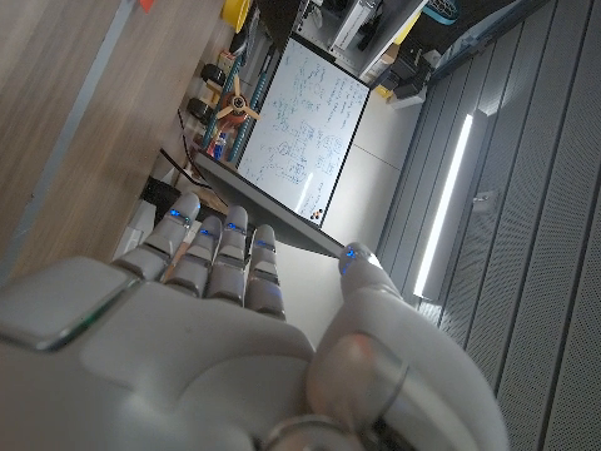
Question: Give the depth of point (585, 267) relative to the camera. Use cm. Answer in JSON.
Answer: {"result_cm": 124}

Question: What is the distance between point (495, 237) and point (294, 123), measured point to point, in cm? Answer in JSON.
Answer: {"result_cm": 146}

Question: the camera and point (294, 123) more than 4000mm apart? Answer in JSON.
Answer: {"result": false}

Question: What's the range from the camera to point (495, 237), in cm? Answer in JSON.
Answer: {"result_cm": 165}

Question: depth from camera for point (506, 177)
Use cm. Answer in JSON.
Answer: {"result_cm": 174}

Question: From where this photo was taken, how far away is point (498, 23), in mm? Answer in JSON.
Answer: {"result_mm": 2202}

